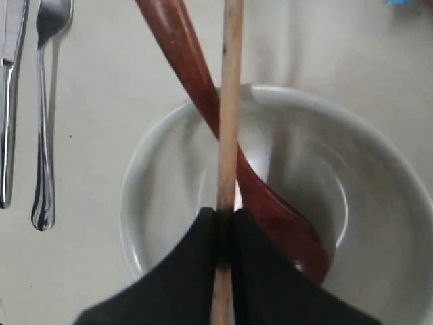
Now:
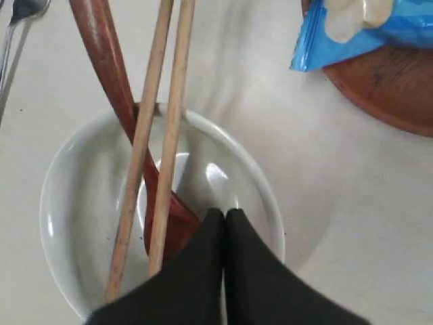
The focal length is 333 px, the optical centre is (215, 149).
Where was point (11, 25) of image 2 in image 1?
[40, 48]
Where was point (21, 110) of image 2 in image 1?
[70, 136]
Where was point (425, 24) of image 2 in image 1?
out of view
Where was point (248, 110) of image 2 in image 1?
[323, 73]
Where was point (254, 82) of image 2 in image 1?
[324, 38]
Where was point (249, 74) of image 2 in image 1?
[316, 30]
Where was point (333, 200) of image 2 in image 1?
out of view
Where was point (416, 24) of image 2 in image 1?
out of view
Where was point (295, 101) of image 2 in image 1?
[383, 48]
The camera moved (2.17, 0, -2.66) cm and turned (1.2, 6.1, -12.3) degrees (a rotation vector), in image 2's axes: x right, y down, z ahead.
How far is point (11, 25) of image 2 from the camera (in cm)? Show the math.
Same point in image 1: (40, 48)
Lens distortion: small
With the camera's turn undone = (40, 48) rotated by (-1.2, -6.1, 12.3) degrees = (21, 9)
Shift in y = 9 - 25 = -16 px
Pixels from centre = 9 - 149 = -140 px
Depth = (focal length * move down - pixels from centre * move ahead) / shift = (333 * 0 - (-140) * (-2.66)) / (-16) = (0 - 372.4) / (-16) = -372.4 / (-16) = 23.3 cm
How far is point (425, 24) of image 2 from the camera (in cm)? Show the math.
Same point in image 1: out of view, so can't triangulate
Estimated depth ~ 12.9 cm
